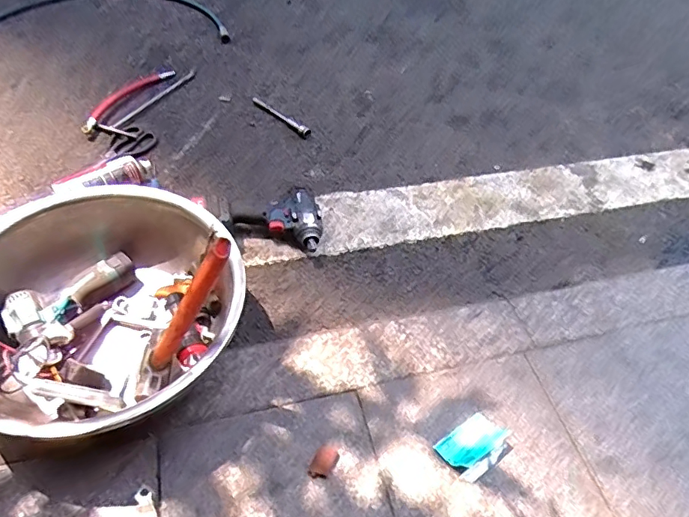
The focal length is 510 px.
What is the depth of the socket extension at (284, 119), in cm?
125.7
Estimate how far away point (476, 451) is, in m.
0.740
